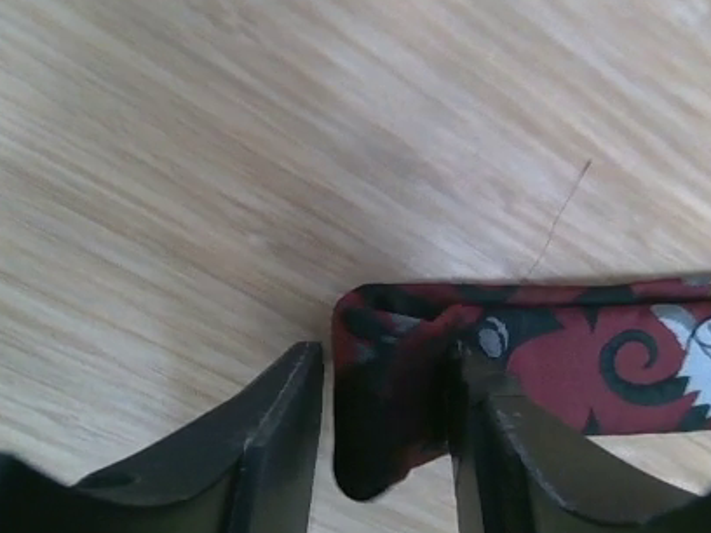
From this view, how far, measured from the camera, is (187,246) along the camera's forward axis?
0.142 metres

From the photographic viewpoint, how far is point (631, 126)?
154 millimetres

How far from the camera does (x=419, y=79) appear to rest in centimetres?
14.3

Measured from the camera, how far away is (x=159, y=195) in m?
0.139

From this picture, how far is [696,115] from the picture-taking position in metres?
0.156

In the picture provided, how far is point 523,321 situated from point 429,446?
0.117 ft

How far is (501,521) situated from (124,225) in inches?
3.70

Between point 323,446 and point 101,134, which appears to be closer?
point 101,134

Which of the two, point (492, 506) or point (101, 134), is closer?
point (492, 506)

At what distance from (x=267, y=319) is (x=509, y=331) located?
0.055 meters

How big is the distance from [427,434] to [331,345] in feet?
0.095

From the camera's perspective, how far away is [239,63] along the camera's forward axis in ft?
0.447

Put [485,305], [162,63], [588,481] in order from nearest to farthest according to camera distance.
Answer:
1. [588,481]
2. [162,63]
3. [485,305]

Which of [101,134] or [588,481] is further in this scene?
[101,134]

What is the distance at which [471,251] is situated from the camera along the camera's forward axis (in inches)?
6.05

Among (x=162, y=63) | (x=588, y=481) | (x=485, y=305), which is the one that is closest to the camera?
(x=588, y=481)

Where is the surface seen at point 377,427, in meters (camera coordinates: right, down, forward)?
(0.005, 0.033, 0.140)

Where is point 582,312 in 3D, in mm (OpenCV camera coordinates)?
(53, 11, 157)

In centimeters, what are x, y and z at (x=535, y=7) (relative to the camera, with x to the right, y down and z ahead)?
(3.9, -5.5, 14.4)

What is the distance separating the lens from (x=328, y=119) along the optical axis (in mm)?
142

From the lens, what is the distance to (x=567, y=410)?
161mm

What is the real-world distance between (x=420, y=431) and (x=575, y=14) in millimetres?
96
